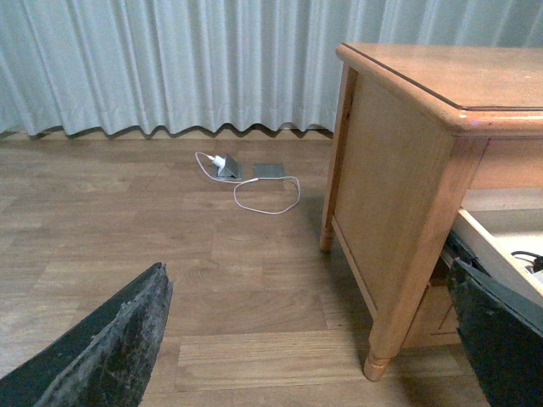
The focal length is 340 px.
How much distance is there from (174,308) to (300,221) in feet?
1.547

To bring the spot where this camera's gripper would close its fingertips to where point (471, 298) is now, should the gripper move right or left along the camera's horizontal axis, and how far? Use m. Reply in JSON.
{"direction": "right", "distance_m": 0.044}

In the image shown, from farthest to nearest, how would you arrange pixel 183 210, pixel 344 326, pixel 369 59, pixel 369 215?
1. pixel 183 210
2. pixel 344 326
3. pixel 369 215
4. pixel 369 59

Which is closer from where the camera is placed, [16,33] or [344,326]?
[344,326]

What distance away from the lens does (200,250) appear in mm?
940

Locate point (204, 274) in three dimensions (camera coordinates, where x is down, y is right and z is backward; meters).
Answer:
(0.168, -0.170, -0.863)

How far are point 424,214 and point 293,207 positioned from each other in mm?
744

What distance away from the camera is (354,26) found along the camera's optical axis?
1402mm

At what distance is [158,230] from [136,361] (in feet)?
3.192

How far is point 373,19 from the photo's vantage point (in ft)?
4.584

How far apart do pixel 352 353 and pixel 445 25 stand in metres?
1.425

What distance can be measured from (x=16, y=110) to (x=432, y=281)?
171.8cm

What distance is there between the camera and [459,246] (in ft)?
1.310

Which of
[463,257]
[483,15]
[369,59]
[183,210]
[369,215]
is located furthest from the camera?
[483,15]

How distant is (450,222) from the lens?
40.2 cm

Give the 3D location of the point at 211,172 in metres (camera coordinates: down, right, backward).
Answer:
(-0.140, -0.233, -1.321)

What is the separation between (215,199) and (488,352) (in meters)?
1.109

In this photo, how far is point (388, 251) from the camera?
1.714 feet

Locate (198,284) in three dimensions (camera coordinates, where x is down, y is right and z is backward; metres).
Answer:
(0.187, -0.181, -0.834)

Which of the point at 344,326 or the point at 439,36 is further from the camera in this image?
the point at 439,36

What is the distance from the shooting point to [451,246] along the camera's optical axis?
0.416 m

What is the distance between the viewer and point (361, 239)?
0.649 metres

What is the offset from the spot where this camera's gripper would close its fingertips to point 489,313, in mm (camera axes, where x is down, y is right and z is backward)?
(4, 44, 20)

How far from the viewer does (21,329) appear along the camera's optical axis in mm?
715

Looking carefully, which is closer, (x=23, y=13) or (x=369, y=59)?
(x=369, y=59)

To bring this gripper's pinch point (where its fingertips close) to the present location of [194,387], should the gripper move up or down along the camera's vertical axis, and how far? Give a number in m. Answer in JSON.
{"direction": "down", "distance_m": 0.307}

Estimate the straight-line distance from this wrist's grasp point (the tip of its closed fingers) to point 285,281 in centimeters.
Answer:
76.5
